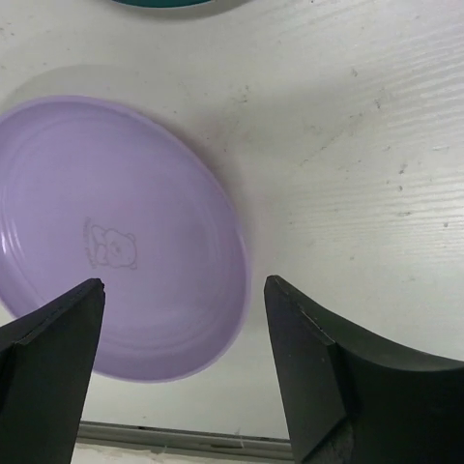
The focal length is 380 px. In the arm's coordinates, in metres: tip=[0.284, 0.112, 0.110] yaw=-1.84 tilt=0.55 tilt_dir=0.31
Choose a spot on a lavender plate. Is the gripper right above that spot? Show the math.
Lavender plate: pixel (103, 233)
Spot straight below the gripper: (232, 213)
Gap right in the image ≈ -0.087 m
Gap up in the image ≈ -0.024 m
Image right, in the arm's axes = (cos(yaw), sin(yaw)) = (cos(-1.84), sin(-1.84)) = (-0.266, -0.964)
Image up, in the arm's axes = (-sin(yaw), cos(yaw)) = (0.964, -0.266)
Move = gap right · image right + gap up · image up = -0.087 · (-0.266, -0.964) + (-0.024) · (0.964, -0.266) = (0.000, 0.090) m
Goal = tip + move = (0.284, 0.112) + (0.000, 0.090) = (0.284, 0.202) m
Distance to move = √(0.000² + 0.090²) = 0.090 m
Lined up (within 0.02 m)? 0.090 ≥ 0.02, so no
